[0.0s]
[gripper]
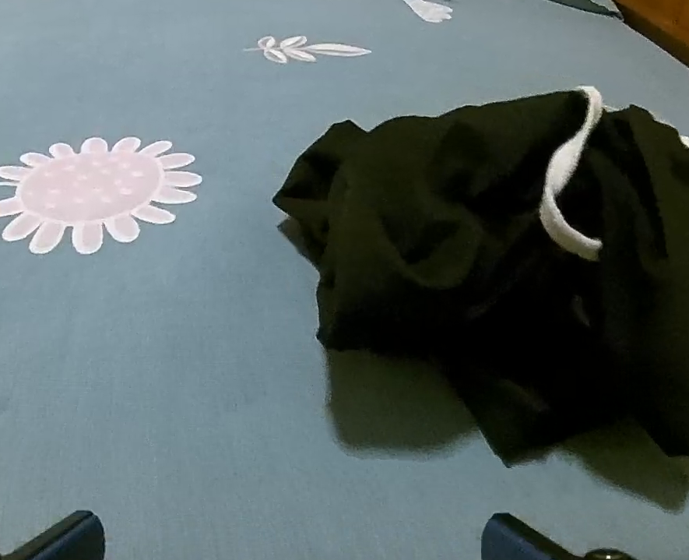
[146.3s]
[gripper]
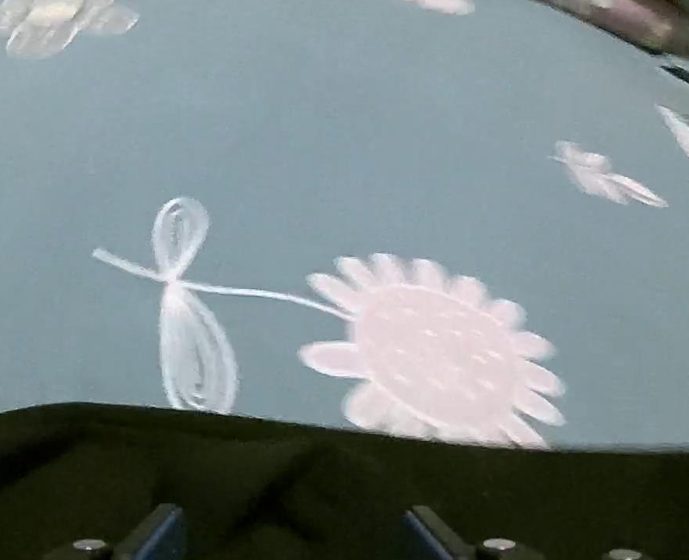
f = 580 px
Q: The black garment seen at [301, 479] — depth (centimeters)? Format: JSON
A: {"value_cm": 20.8}
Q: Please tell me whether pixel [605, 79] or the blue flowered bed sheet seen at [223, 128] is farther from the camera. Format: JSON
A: {"value": "pixel [605, 79]"}
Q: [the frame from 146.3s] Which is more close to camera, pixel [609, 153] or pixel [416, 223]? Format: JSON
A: {"value": "pixel [416, 223]"}
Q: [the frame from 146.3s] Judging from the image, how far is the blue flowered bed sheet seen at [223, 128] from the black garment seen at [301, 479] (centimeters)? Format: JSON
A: {"value_cm": 25.6}
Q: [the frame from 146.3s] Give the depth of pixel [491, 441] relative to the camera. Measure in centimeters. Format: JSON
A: {"value_cm": 26.8}
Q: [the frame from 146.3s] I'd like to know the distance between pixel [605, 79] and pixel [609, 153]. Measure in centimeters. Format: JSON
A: {"value_cm": 22.9}
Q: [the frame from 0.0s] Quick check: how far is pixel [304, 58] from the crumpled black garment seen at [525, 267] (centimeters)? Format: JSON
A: {"value_cm": 39.6}
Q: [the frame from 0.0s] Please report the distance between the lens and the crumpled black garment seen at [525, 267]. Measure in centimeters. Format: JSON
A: {"value_cm": 22.4}
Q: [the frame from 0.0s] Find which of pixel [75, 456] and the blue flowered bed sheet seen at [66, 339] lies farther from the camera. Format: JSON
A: {"value": "blue flowered bed sheet seen at [66, 339]"}
